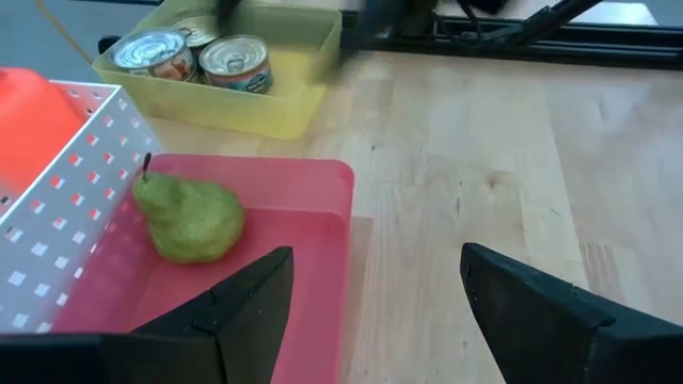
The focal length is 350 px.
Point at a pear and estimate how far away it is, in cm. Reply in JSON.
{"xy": [190, 218], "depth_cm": 26.8}
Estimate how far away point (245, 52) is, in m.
0.429
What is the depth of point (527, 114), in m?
0.408
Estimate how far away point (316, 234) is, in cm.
32.5
